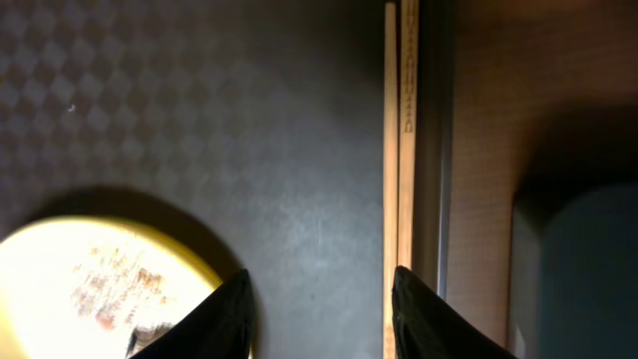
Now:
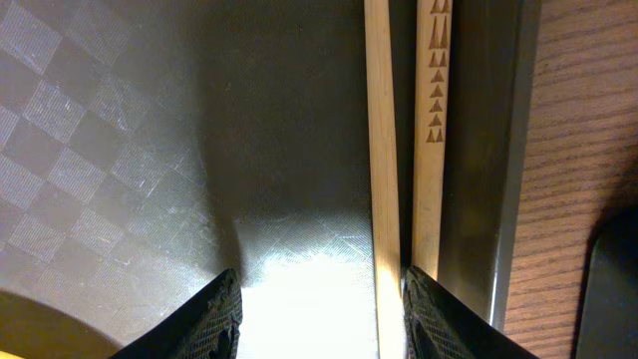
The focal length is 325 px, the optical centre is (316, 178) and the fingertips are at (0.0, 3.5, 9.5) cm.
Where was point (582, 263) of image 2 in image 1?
[509, 218]
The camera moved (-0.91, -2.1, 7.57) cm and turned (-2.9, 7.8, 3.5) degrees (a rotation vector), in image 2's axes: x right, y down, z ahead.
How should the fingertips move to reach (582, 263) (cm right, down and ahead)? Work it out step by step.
In image 1: (509, 218)
Lens distortion: small
Without the rotation = (509, 218) rotated by (2.9, -7.8, -3.5) degrees = (454, 190)
Disparity in x = 454 - 582 = -128 px
Pixels from centre = 454 - 316 = 138 px
Depth = (focal length * move right - pixels from centre * move ahead) / disparity = (325 * (-0.91) - 138 * 7.57) / (-128) = (-295.75 - 1044.66) / (-128) = -1340.41 / (-128) = 10.5 cm
Right of the camera = (x - centre x) * depth / focal length = (582 - 316) * 10.5 / 325 = 8.6 cm
Down from the camera = (y - centre y) * depth / focal length = (263 - 178) * 10.5 / 325 = 2.7 cm
From the fingertips = (right, down, depth) - fingertips = (8.6, 2.7, 10.5) - (0.0, 3.5, 9.5) = (8.6, -0.8, 1.0) cm
If I closed now, would that point be between the fingertips? no
